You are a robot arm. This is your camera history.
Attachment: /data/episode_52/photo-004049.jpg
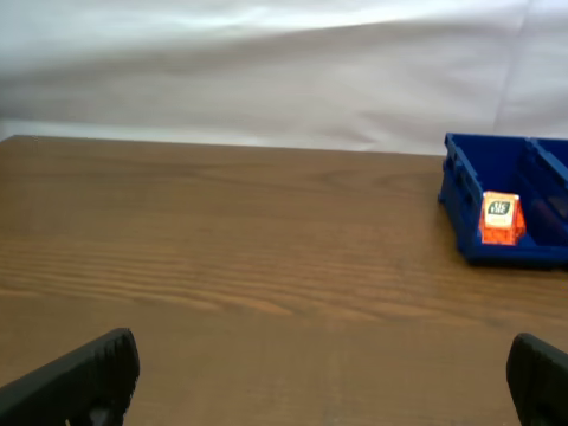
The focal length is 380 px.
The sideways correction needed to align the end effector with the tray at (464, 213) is 13 centimeters to the right.
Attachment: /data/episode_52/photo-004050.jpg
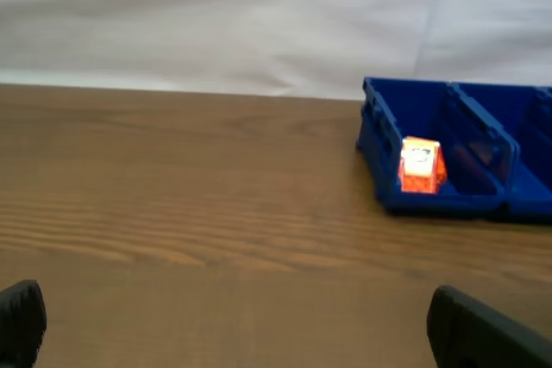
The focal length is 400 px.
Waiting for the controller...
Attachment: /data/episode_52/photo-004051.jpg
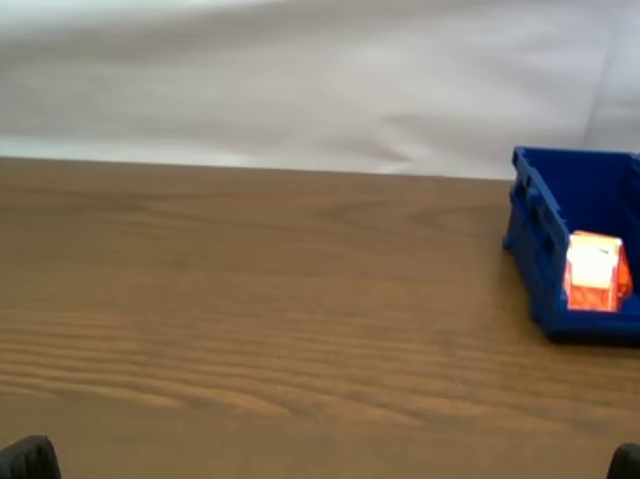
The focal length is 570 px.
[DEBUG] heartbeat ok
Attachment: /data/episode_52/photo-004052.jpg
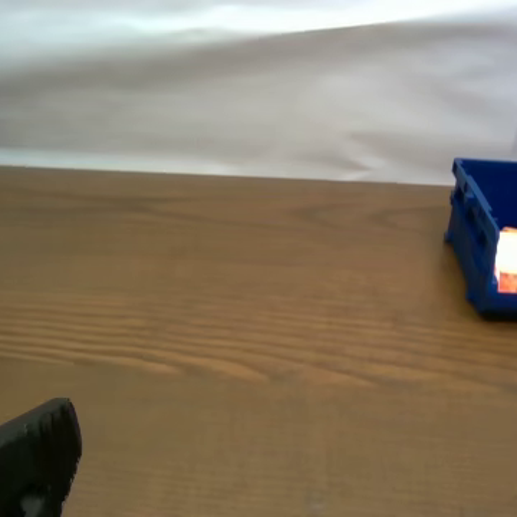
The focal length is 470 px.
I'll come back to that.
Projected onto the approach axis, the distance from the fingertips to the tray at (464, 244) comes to 32 centimeters.
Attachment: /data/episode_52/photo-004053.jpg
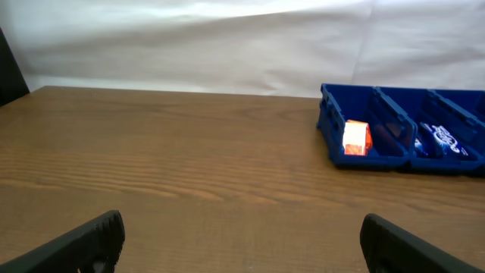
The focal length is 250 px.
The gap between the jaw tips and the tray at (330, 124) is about 34 centimeters.
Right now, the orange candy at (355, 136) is 33 centimeters from the gripper tips.
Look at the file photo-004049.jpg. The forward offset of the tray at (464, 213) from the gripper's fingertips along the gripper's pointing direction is 28 centimeters.
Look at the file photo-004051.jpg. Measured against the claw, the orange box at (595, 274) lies right.
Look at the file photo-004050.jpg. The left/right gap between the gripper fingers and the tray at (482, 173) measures 22 centimeters to the right.
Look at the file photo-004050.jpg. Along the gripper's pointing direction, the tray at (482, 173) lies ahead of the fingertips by 27 centimeters.
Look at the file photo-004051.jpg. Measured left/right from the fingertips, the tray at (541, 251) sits 13 centimeters to the right.
